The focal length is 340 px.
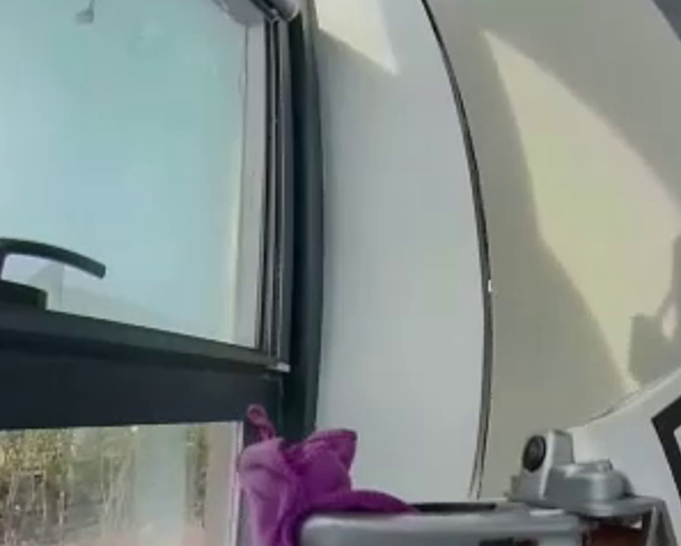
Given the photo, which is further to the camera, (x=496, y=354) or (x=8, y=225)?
(x=496, y=354)

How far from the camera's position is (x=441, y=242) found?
567mm

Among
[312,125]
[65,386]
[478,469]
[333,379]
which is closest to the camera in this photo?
[65,386]

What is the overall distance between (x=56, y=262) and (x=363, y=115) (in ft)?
1.973

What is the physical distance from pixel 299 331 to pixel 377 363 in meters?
0.135

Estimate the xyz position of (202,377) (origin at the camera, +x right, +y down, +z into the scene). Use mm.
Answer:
(-166, 124, 393)

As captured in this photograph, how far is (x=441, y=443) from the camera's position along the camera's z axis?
46.3cm

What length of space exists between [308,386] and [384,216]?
0.305 m

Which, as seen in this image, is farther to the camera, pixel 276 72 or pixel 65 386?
pixel 276 72

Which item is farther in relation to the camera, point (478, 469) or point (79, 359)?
point (478, 469)

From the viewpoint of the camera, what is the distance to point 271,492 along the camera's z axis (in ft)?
0.430

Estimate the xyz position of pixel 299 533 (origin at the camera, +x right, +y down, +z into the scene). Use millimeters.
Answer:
(-10, 100, 112)

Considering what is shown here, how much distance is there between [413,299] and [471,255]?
0.341ft

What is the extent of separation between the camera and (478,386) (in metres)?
0.477

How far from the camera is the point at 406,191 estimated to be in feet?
2.025

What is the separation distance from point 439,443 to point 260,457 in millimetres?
396

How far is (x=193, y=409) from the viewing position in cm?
37.2

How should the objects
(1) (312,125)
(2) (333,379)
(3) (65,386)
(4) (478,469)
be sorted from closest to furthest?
1. (3) (65,386)
2. (4) (478,469)
3. (2) (333,379)
4. (1) (312,125)

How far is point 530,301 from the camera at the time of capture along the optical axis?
0.496 metres

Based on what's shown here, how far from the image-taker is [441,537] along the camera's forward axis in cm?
10.0

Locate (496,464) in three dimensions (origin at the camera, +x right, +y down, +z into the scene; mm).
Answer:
(226, 235, 433)

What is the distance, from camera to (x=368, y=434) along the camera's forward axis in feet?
1.656

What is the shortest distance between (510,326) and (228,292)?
411 millimetres
